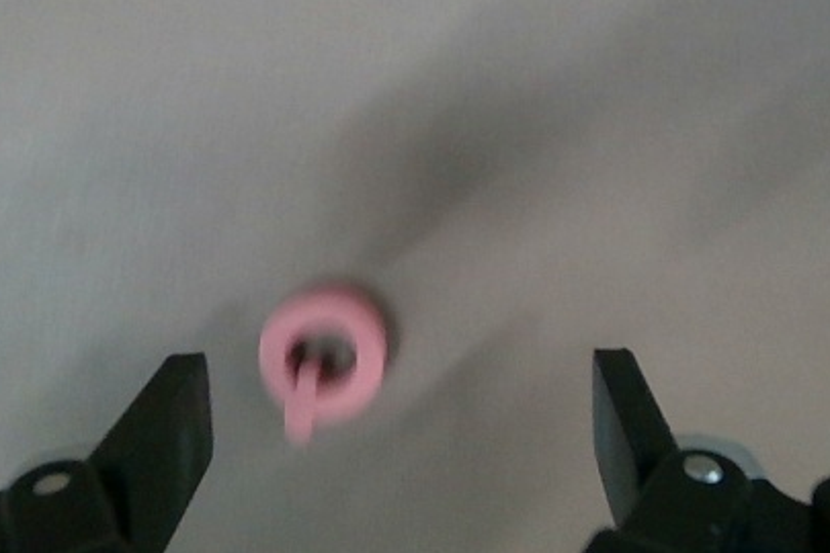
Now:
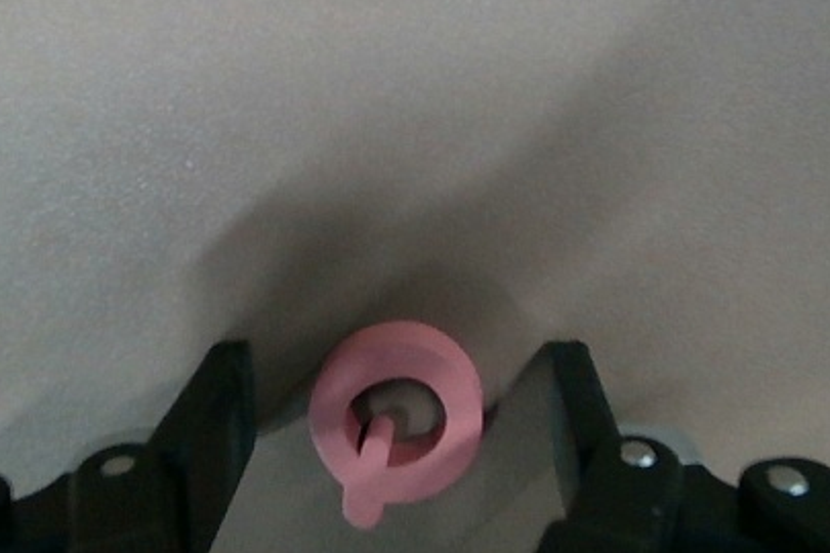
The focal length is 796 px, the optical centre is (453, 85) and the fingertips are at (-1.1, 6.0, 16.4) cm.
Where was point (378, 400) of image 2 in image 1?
[311, 348]
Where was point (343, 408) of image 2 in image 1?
[283, 352]
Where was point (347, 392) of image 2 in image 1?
[286, 339]
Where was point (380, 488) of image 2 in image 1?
[311, 415]
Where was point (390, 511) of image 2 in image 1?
[319, 432]
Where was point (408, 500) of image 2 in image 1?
[333, 423]
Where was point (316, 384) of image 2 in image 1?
[265, 334]
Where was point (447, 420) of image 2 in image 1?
[358, 361]
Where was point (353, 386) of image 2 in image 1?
[291, 335]
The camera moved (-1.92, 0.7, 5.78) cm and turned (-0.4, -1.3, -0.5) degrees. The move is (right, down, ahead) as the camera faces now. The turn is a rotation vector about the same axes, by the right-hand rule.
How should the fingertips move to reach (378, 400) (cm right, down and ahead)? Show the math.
Same point in image 1: (311, 348)
Lens distortion: small
Without the rotation = (311, 348) rotated by (0.4, 1.3, 0.5) degrees = (328, 340)
Parallax in y = 340 - 400 = -60 px
Pixels from centre = 340 - 85 = 255 px
Depth = (focal length × move down - pixels from centre × move ahead) / parallax = (796 × 0.7 - 255 × 5.78) / (-60) = (557.2 - 1473.9) / (-60) = -916.7 / (-60) = 15.3 cm
Right of the camera = (x - centre x) × depth / focal length = (378 - 453) × 15.3 / 796 = -1.4 cm
Down from the camera = (y - centre y) × depth / focal length = (400 - 85) × 15.3 / 796 = 6.1 cm
From the fingertips = (right, down, depth) - fingertips = (-1.4, 6.1, 15.3) - (-1.1, 6.0, 16.4) = (-0.3, 0.1, -1.1) cm
Between the fingers? yes
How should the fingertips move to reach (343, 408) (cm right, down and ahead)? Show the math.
Same point in image 1: (283, 352)
Lens distortion: small
Without the rotation = (283, 352) rotated by (0.4, 1.3, 0.5) degrees = (300, 343)
Parallax in y = 343 - 408 = -65 px
Pixels from centre = 343 - 85 = 258 px
Depth = (focal length × move down - pixels from centre × move ahead) / parallax = (796 × 0.7 - 258 × 5.78) / (-65) = (557.2 - 1491.24) / (-65) = -934.04 / (-65) = 14.4 cm
Right of the camera = (x - centre x) × depth / focal length = (343 - 453) × 14.4 / 796 = -2.0 cm
Down from the camera = (y - centre y) × depth / focal length = (408 - 85) × 14.4 / 796 = 5.8 cm
From the fingertips = (right, down, depth) - fingertips = (-2.0, 5.8, 14.4) - (-1.1, 6.0, 16.4) = (-0.9, -0.2, -2.0) cm
Between the fingers? yes
